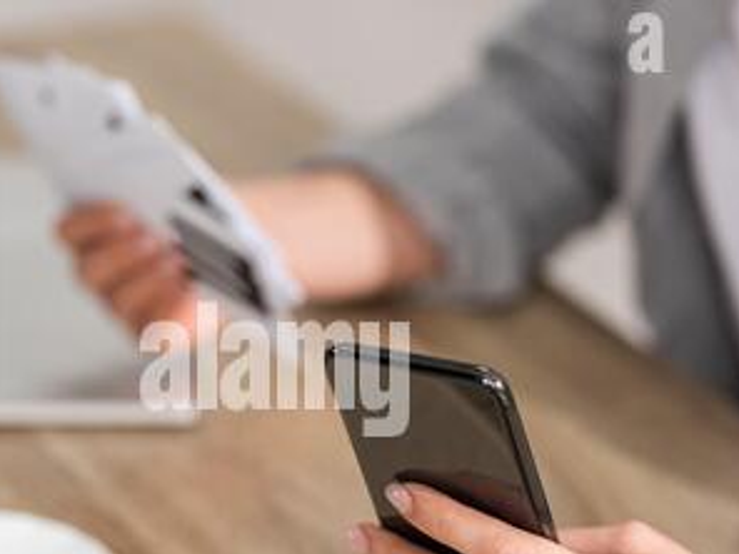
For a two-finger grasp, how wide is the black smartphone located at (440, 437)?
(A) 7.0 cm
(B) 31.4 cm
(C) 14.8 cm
A
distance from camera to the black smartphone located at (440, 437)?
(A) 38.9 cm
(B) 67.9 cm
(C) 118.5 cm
C
